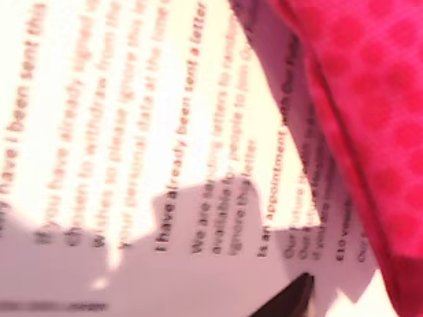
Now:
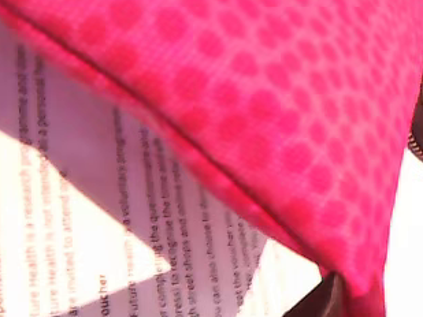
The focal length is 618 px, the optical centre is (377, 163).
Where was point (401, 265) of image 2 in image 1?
out of view
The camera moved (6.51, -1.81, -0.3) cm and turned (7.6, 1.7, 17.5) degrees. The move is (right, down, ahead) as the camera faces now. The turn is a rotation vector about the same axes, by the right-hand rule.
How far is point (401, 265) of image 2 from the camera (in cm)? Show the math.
In image 1: out of view, so can't triangulate
Depth ≈ 25.6 cm
